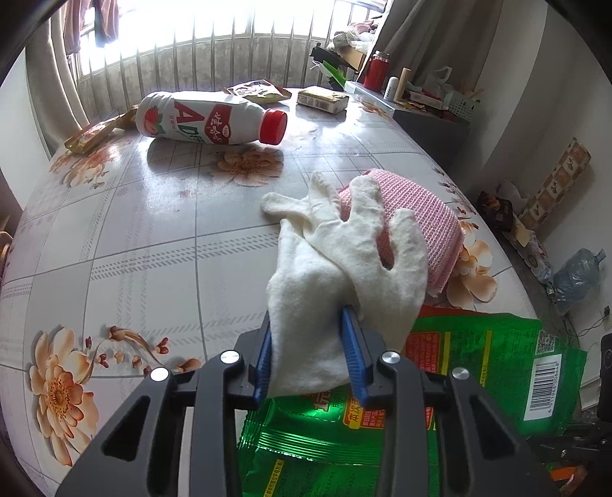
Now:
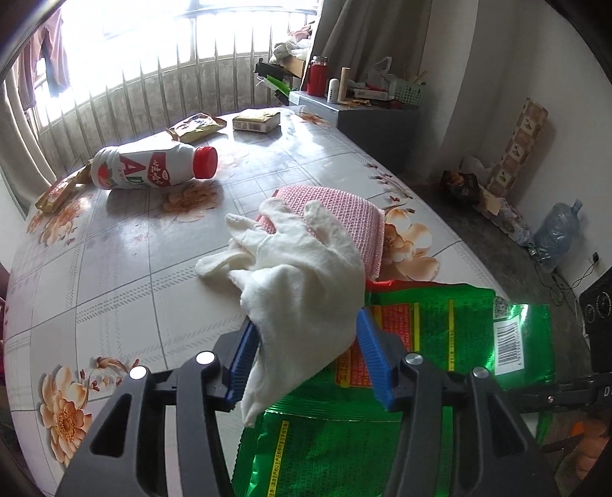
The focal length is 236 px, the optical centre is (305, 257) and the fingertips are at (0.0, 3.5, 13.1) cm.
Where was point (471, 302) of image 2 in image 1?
[513, 334]
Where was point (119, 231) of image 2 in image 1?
[160, 182]
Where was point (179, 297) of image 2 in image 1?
[231, 270]
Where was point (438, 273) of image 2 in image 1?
[495, 294]
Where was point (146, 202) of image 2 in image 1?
[196, 157]
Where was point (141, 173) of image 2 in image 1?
[198, 124]
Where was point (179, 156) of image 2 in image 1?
[246, 114]
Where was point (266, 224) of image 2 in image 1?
[345, 205]
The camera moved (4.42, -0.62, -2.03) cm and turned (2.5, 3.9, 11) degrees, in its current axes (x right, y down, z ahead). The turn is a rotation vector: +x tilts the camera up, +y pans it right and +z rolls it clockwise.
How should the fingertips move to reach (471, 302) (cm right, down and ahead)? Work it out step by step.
Match in image 1: (513, 334)
Lens distortion: too large to triangulate
Depth by eye ≈ 14.4 cm
Right of the camera ≈ 12.6 cm
Down from the camera ≈ 3.4 cm
From the fingertips = (right, down, depth) − fingertips = (12.6, 3.4, 14.4) − (0.0, 3.5, 13.1) = (12.6, -0.1, 1.3) cm
Between the fingers? no
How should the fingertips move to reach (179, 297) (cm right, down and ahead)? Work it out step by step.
Match in image 1: (231, 270)
Lens distortion: too large to triangulate
Depth by eye ≈ 16.5 cm
Right of the camera ≈ -9.9 cm
Down from the camera ≈ 3.1 cm
From the fingertips = (right, down, depth) − fingertips = (-9.9, 3.1, 16.5) − (0.0, 3.5, 13.1) = (-9.9, -0.4, 3.4) cm
Between the fingers? no
